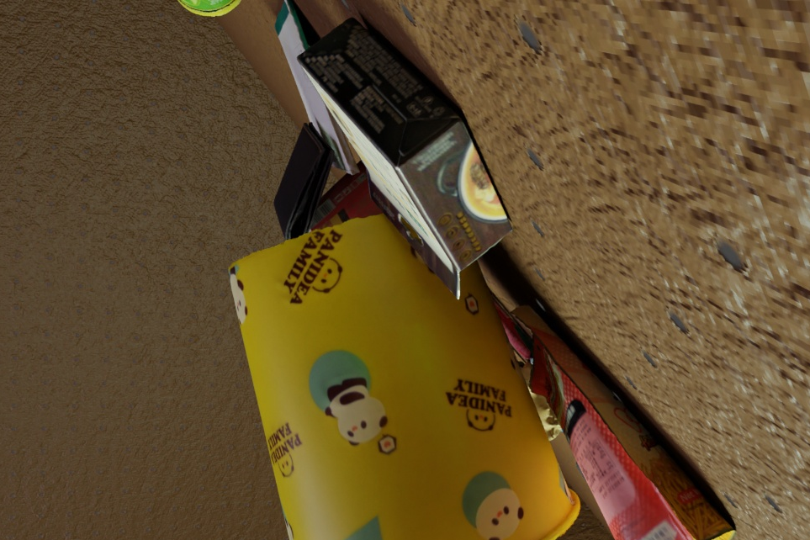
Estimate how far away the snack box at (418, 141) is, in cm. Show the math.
Endpoints: (320, 38), (460, 293)
True size ≈ 16.9 cm
Size in pixels = √((460 - 320)² + (293 - 38)²) = 291 px
Focal length ≈ 770 px
Distance from the camera = focal length · true size / size in pixels = 770 · 16.9 / 291 = 44.7 cm
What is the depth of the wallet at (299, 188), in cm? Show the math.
Endpoints: (320, 137), (283, 238)
True size ≈ 10.1 cm
Size in pixels = √((320 - 283)² + (238 - 137)²) = 108 px
Distance from the camera = focal length · true size / size in pixels = 770 · 10.1 / 108 = 72.0 cm
